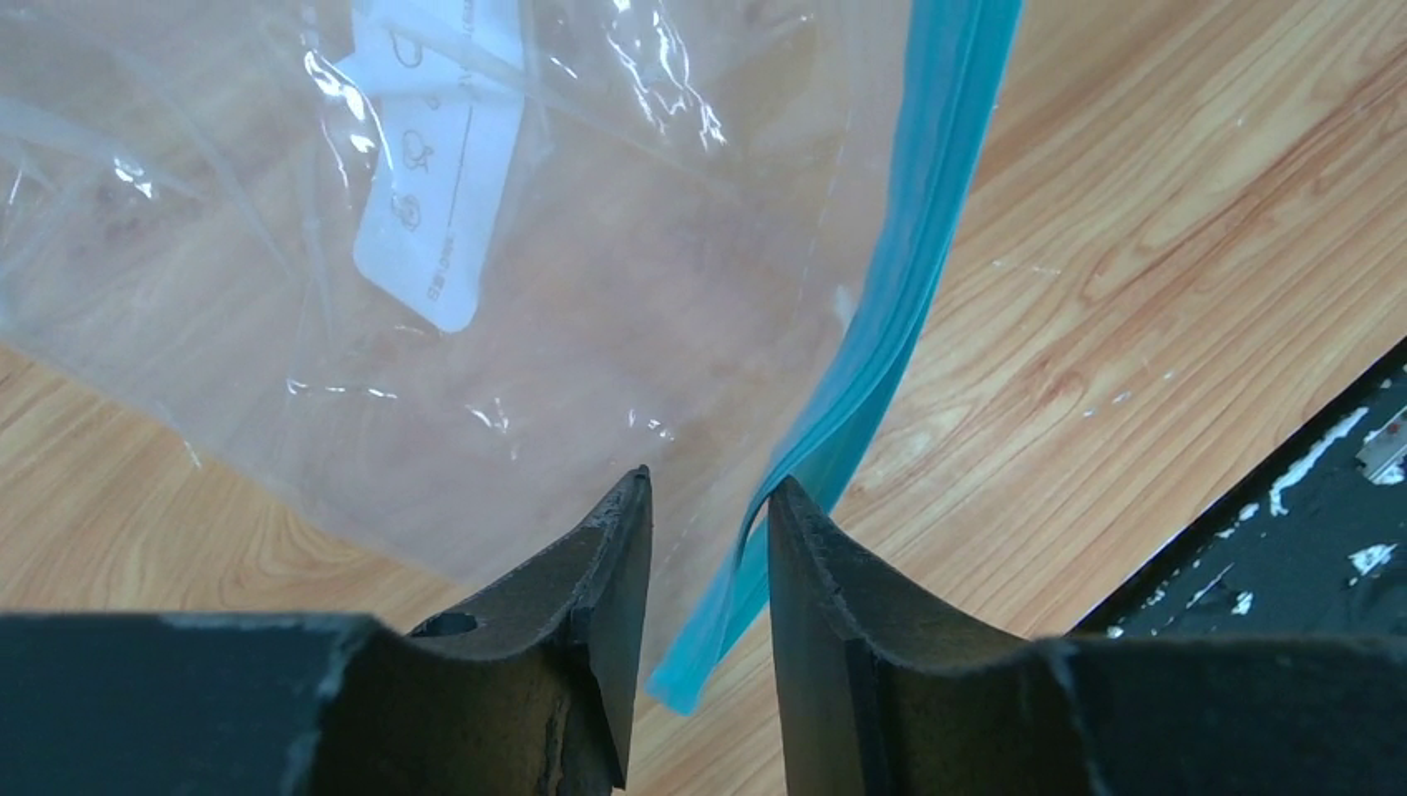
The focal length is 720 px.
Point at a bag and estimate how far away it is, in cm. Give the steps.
Position in the image: (477, 249)
Edges: (32, 354), (906, 354)
Size in pixels = 906 − 32 = 874 px
Actual size ≈ 25.1 cm
Depth = focal length × actual size ÷ size in pixels = 720 × 25.1 ÷ 874 = 20.7 cm
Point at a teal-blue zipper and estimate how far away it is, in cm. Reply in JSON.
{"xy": [949, 73], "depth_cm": 21.4}
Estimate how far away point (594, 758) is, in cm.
7.2
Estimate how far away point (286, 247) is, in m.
0.207
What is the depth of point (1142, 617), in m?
0.216
